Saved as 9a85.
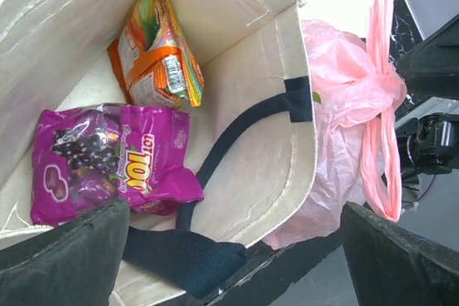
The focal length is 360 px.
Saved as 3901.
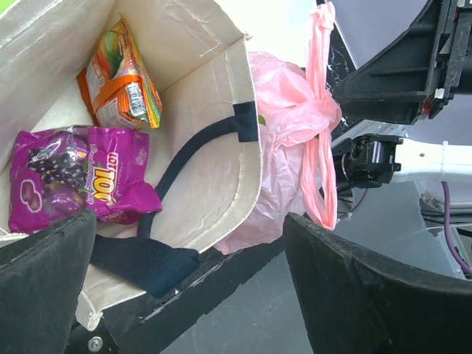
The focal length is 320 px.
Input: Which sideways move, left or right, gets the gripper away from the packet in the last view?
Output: Right.
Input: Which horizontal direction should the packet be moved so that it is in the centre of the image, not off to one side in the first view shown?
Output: Right.
